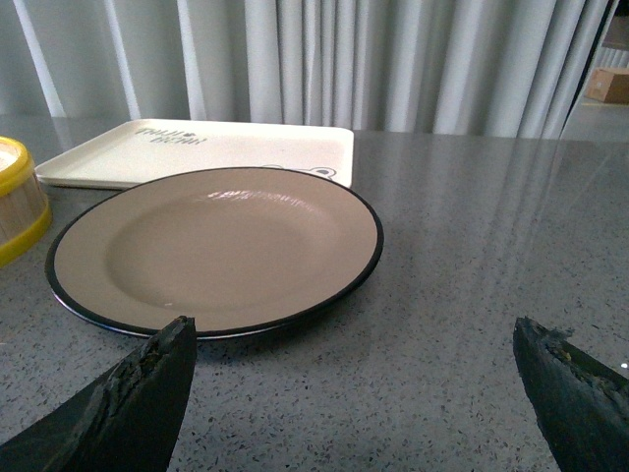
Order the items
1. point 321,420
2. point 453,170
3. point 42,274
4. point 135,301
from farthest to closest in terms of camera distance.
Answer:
point 453,170, point 42,274, point 135,301, point 321,420

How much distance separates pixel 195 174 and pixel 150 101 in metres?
0.438

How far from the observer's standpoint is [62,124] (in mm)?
724

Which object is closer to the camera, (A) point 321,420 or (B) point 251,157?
(A) point 321,420

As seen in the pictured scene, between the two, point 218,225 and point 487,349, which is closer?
point 487,349

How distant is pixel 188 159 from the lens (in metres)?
0.552

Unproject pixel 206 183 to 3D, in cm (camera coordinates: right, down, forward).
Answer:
(-9.9, -5.3, 35.9)

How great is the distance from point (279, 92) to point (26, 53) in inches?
18.91

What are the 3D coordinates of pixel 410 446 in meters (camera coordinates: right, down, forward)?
(0.046, 0.100, 0.189)

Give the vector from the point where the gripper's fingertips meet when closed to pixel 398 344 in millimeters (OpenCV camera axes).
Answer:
(45, 44, 149)

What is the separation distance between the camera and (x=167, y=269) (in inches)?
11.21

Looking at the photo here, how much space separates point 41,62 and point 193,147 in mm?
351

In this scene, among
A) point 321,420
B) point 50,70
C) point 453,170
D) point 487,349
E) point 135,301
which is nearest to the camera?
point 321,420

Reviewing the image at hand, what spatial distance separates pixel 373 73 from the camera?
665 mm

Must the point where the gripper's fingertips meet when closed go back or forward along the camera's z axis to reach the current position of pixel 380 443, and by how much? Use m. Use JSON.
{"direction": "forward", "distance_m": 0.090}

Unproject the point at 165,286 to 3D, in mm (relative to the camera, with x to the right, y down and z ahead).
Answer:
(-101, 31, 264)

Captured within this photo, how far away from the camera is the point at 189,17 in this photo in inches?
24.01

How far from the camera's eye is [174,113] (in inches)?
29.25

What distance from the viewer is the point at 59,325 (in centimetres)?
26.0

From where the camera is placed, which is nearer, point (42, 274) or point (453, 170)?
point (42, 274)

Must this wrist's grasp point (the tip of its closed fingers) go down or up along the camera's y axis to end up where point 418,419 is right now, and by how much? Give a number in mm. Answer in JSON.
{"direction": "down", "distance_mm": 70}

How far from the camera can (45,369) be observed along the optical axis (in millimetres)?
228

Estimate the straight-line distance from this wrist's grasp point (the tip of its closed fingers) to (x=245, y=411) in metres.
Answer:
0.132

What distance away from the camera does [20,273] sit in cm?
31.2

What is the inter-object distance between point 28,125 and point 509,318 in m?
0.843

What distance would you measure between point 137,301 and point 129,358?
0.156 meters

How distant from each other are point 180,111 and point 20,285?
0.528m
